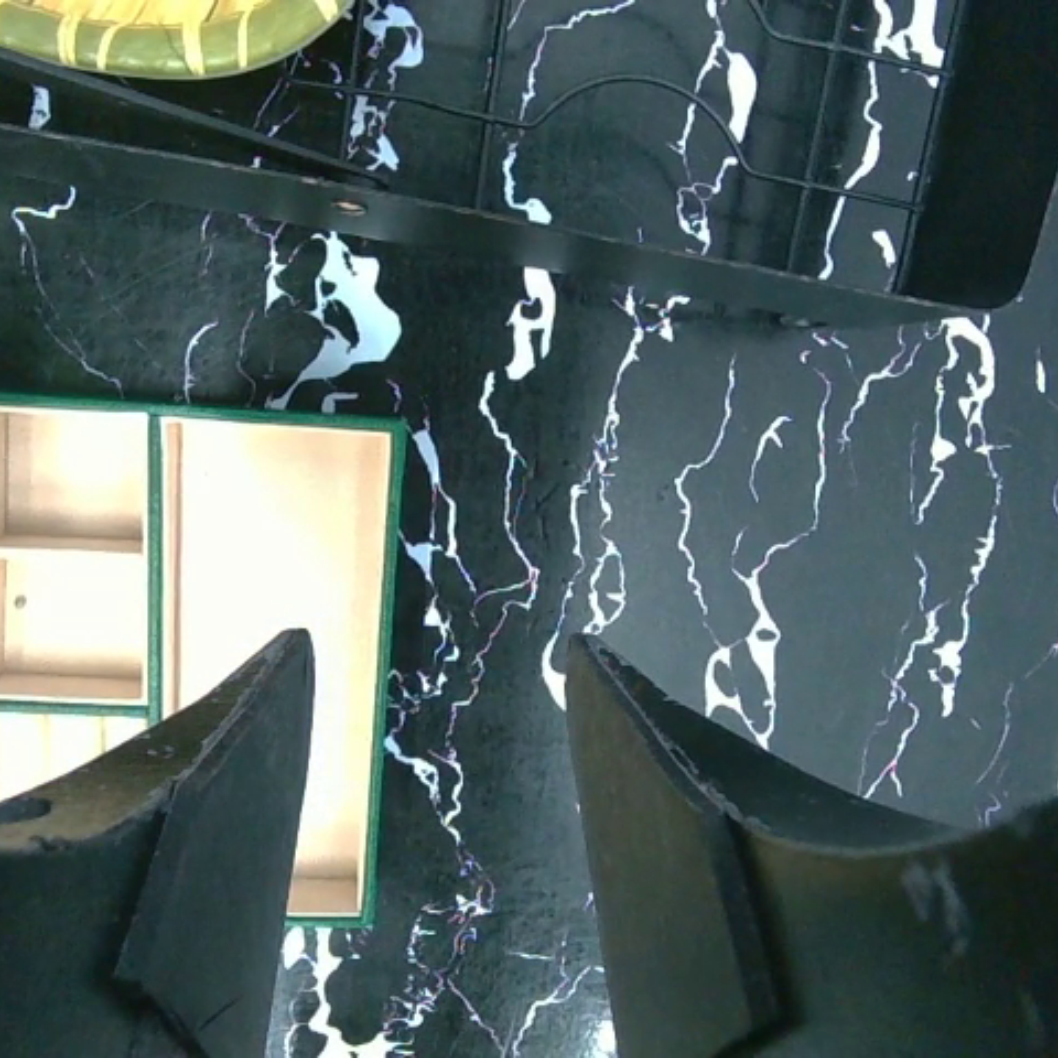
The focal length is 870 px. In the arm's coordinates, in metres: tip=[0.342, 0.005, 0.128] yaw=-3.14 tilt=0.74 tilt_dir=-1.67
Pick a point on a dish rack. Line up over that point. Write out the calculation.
Dish rack: pixel (616, 243)
Where the gripper would land: (406, 548)
Gap right in the picture ~ 0.043 m
Gap up in the picture ~ 0.078 m
Picture right, in the arm's axes = (cos(yaw), sin(yaw)) = (cos(-3.14), sin(-3.14)) = (-1.000, -0.002)
Picture up, in the arm's axes = (-sin(yaw), cos(yaw)) = (0.002, -1.000)
Move = gap right * picture right + gap up * picture up = 0.043 * (-1.000, -0.002) + 0.078 * (0.002, -1.000) = (-0.043, -0.078) m
Target = tip + move = (0.342, 0.005) + (-0.043, -0.078) = (0.299, -0.073) m
Distance to move = sqrt((-0.043)**2 + (-0.078)**2) = 0.089 m
Already lined up (within 0.02 m)? 0.089 >= 0.02, so no
